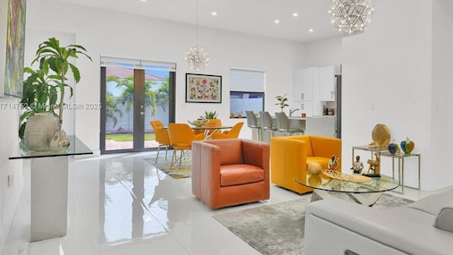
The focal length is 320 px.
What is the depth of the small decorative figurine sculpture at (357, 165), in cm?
324.5
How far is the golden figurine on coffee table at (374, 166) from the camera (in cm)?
321.8
